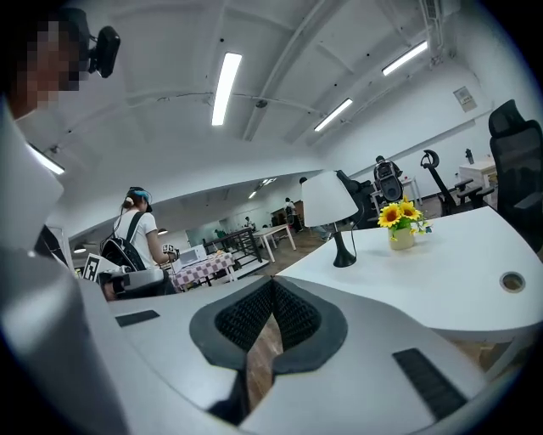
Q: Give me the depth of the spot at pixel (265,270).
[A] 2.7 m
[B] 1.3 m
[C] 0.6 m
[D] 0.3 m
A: A
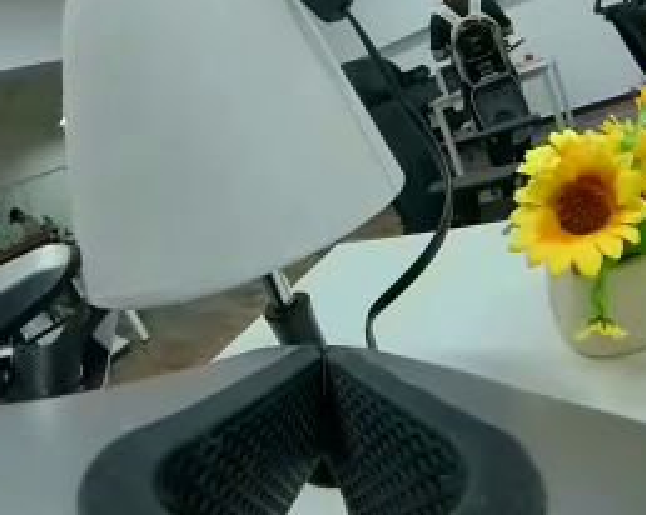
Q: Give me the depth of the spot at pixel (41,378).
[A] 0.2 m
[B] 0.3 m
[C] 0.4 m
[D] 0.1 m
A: A
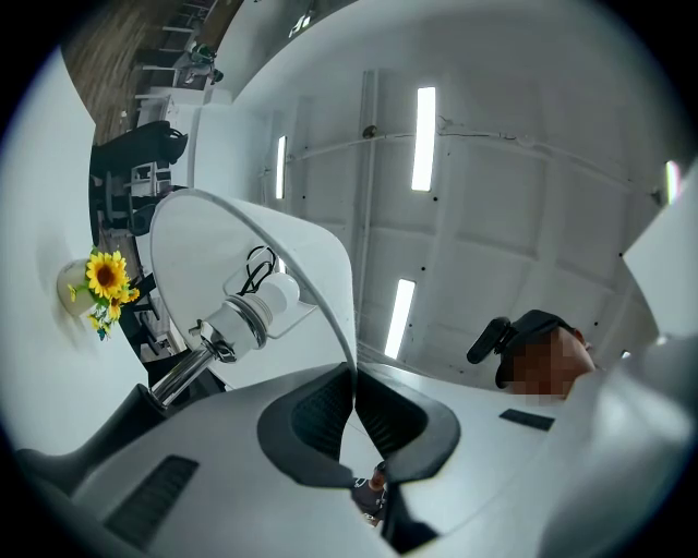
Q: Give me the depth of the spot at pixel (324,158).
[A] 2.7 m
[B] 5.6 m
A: A
